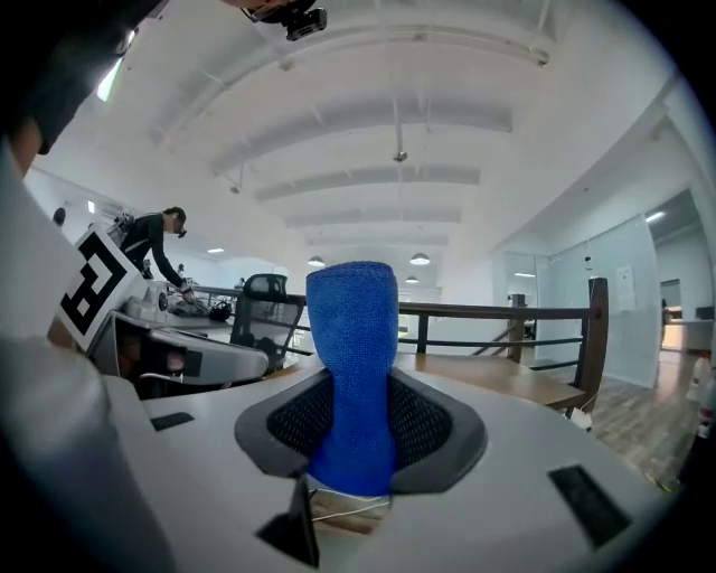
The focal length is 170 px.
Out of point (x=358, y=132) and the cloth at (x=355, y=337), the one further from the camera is point (x=358, y=132).
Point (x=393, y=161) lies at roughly 2.8 m from the camera.
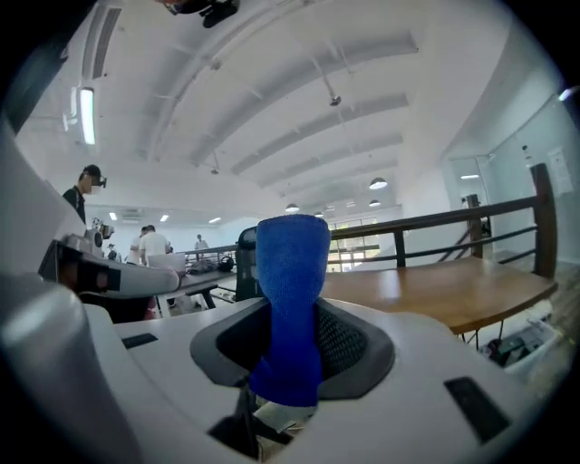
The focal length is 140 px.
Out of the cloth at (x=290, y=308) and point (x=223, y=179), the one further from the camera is point (x=223, y=179).
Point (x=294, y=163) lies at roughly 4.4 m from the camera.
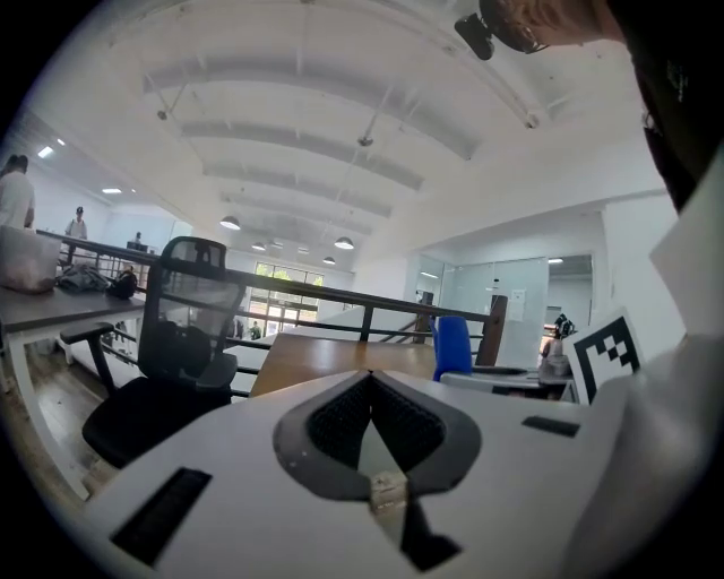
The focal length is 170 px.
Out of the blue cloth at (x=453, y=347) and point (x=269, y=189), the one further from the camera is point (x=269, y=189).
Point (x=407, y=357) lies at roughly 0.8 m from the camera.
